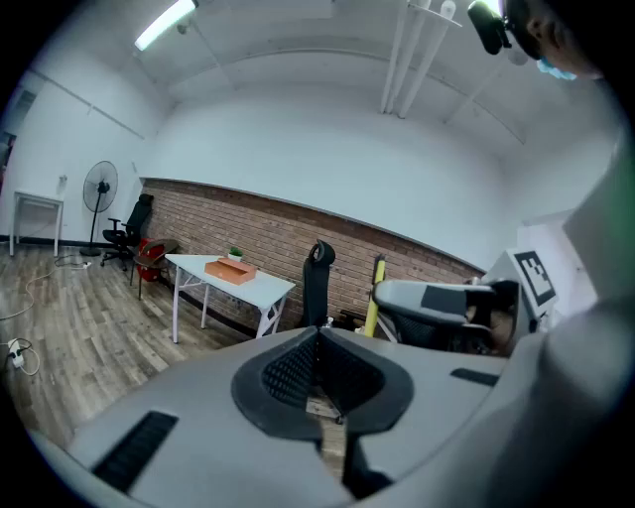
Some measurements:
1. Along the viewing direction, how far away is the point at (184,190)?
1.56 m
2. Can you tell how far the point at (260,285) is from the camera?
0.93 m
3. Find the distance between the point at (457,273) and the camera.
1.31 m
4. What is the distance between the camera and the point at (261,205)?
1.46 m
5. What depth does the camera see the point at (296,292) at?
1.41 m
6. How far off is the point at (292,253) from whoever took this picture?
1.42 m
